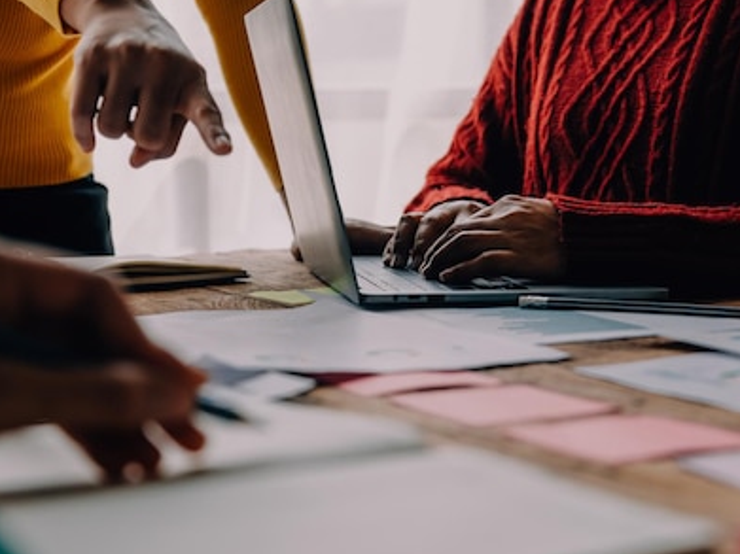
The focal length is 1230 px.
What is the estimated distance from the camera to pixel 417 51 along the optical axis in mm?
2513

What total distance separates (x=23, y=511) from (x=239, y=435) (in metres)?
0.12

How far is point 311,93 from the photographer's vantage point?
0.98 meters

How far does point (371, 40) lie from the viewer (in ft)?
8.19

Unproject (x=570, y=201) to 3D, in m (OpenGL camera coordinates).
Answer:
(0.20, 0.07, -1.21)

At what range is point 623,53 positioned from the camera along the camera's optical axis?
1.56 metres

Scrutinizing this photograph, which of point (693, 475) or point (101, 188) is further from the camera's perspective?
point (101, 188)

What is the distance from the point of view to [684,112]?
146 centimetres

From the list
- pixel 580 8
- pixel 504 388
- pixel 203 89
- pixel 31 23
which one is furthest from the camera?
pixel 580 8

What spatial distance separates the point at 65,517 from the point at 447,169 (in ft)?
4.21

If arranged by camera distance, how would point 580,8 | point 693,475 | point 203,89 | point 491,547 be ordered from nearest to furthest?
1. point 491,547
2. point 693,475
3. point 203,89
4. point 580,8

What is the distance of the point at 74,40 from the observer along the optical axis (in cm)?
148

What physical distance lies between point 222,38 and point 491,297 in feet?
2.04

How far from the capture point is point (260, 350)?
82 centimetres

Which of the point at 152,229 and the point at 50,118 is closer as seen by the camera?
the point at 50,118

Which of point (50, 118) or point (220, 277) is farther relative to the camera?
point (50, 118)

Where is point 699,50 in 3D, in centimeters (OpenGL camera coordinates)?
(39, 27, -146)

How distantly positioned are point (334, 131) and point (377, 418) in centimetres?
193

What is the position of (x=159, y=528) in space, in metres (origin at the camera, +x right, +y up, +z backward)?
(-0.07, -0.08, -0.40)

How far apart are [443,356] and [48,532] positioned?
427 mm

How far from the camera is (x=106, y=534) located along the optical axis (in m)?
0.39

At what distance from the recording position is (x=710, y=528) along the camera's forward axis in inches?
16.2

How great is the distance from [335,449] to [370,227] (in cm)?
94
